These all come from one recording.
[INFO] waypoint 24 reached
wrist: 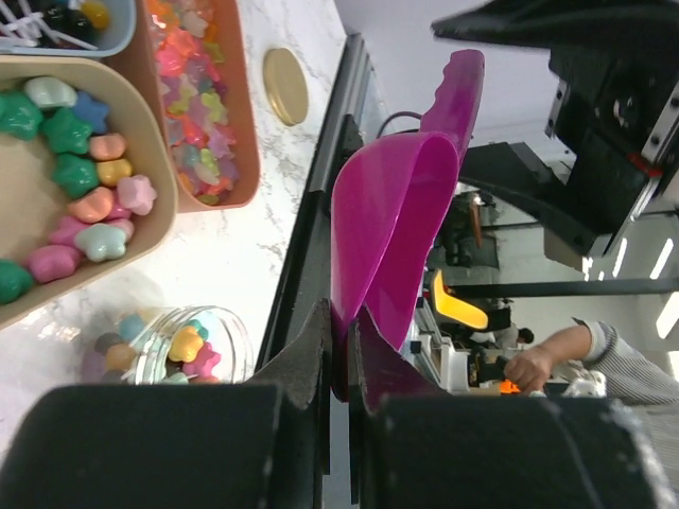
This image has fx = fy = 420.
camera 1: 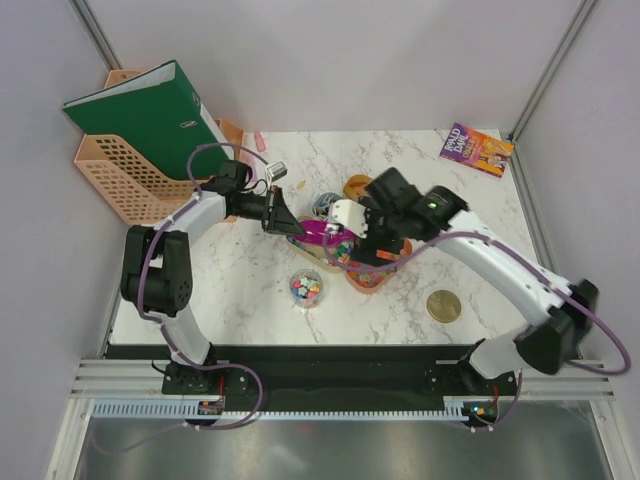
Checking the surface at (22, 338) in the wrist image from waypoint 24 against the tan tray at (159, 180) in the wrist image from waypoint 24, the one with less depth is the surface at (22, 338) in the wrist image from waypoint 24.
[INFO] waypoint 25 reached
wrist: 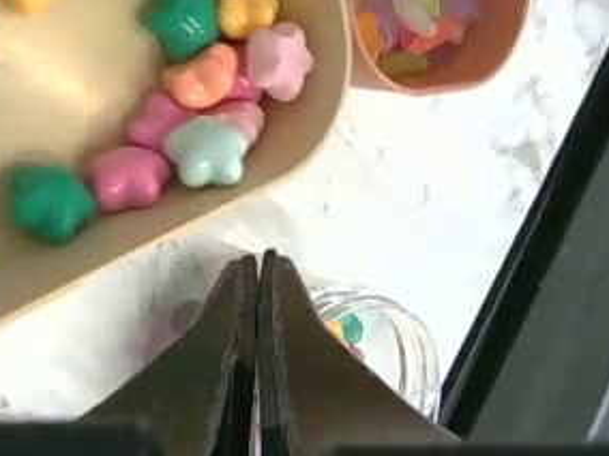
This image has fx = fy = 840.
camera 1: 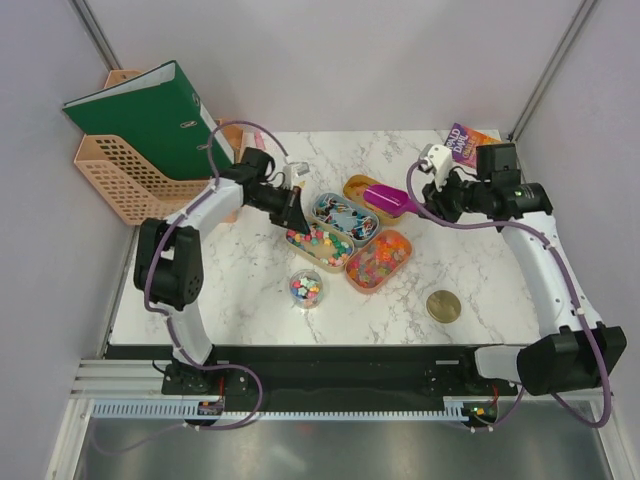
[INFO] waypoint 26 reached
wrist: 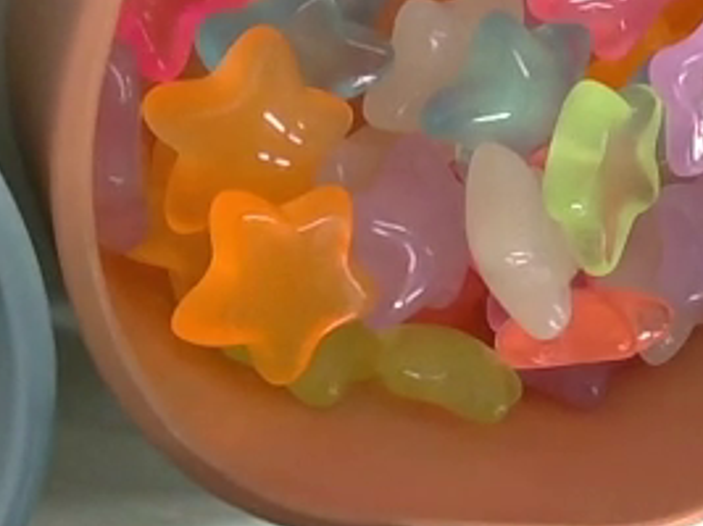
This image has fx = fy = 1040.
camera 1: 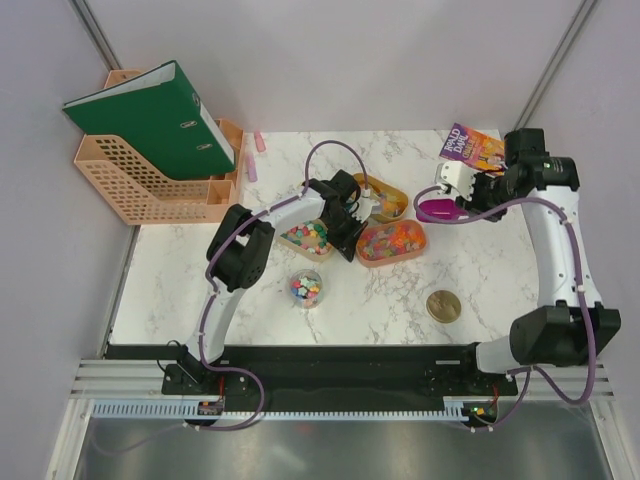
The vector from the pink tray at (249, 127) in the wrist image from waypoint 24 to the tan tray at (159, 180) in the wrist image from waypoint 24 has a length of 109 millimetres.
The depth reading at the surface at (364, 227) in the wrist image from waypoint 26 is 109 millimetres.
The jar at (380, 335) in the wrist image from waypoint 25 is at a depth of 365 millimetres.
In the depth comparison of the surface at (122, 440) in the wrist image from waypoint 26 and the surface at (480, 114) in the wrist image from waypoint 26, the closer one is the surface at (480, 114) in the wrist image from waypoint 26.
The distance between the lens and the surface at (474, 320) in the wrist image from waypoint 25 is 424 millimetres.
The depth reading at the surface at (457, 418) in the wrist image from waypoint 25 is 428 millimetres.
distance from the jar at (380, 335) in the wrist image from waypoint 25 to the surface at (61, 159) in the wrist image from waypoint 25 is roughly 176 millimetres
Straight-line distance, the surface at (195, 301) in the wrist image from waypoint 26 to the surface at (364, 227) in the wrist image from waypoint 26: 19 millimetres.
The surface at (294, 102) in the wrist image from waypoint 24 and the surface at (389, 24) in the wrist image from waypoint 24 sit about 377 millimetres from each other.
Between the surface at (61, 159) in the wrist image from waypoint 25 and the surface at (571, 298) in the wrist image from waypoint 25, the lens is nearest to the surface at (61, 159) in the wrist image from waypoint 25.
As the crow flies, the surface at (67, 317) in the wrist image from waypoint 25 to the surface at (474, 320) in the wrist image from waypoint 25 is 229 millimetres.
